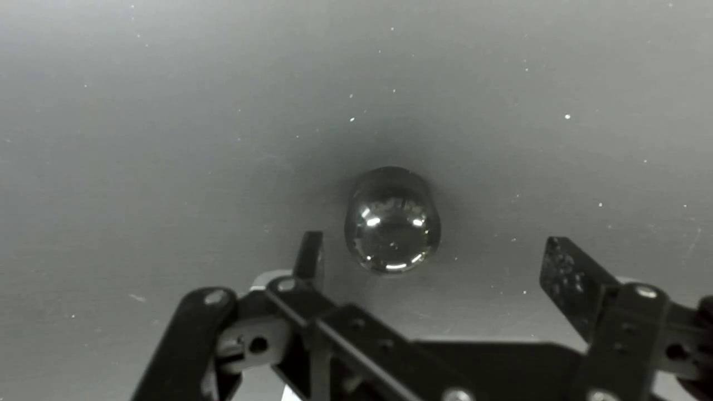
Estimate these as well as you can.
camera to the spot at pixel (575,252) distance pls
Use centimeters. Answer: 14.0 cm
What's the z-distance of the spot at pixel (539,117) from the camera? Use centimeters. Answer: 23.1 cm
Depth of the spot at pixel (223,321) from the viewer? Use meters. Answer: 0.099 m
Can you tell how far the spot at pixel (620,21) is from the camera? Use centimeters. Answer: 21.3 cm
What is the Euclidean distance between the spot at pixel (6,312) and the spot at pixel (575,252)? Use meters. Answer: 0.361 m
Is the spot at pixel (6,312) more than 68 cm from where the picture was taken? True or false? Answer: false
